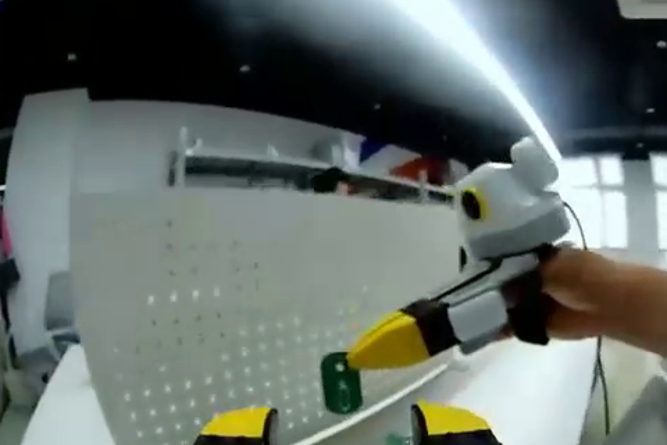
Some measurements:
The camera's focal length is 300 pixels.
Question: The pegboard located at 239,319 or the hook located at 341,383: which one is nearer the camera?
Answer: Should be the hook.

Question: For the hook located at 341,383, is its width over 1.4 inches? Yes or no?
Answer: No.

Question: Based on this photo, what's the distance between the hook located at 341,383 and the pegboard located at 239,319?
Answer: Just about 0.207 meters.

